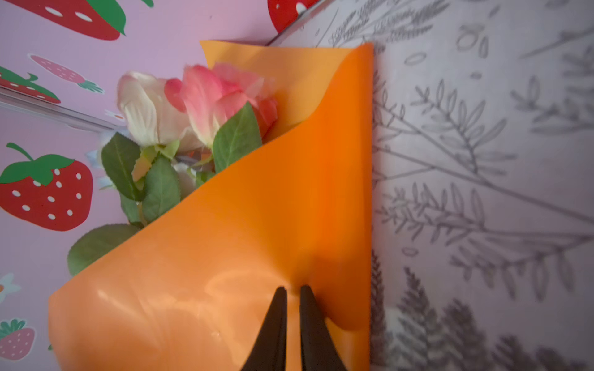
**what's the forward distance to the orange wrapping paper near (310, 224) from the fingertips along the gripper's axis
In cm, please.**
1.7 cm

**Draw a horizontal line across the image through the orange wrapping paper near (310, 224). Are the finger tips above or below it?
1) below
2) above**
1)

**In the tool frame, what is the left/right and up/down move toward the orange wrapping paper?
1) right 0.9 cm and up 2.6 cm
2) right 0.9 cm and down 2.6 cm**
1)

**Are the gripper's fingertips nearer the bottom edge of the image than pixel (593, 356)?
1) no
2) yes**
1)

